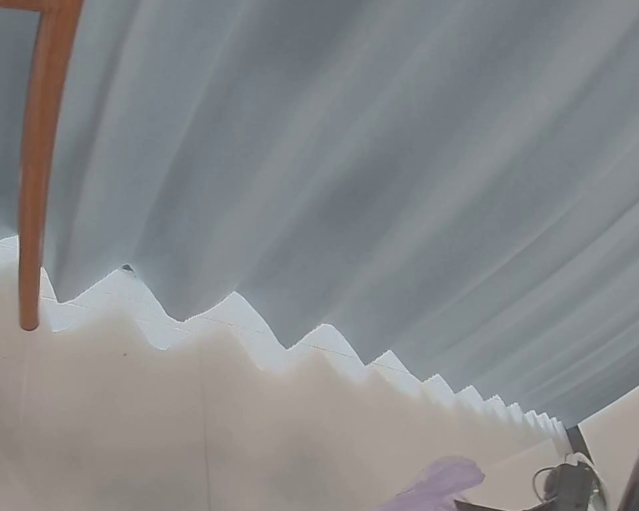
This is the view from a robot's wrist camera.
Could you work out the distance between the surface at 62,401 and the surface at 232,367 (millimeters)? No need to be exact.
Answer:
about 275 mm
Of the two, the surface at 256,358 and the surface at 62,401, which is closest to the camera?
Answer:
the surface at 62,401
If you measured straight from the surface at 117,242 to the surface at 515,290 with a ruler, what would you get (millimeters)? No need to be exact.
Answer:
about 736 mm
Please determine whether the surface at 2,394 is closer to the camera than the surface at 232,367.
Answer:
yes
